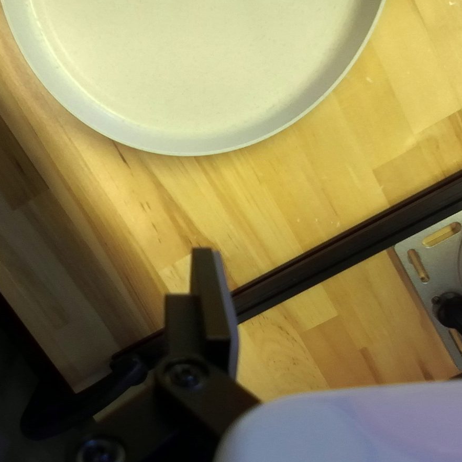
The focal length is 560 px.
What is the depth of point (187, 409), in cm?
9.6
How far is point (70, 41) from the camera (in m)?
0.38
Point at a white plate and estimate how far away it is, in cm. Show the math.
Pixel: (195, 56)
Edge pixels: (31, 67), (350, 67)
Span in the image = 350 − 31 = 319 px
Physical span ≈ 21.3 cm
Depth = focal length × physical span / span in the image = 560 × 21.3 / 319 = 37.4 cm
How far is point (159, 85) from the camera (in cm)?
38.8
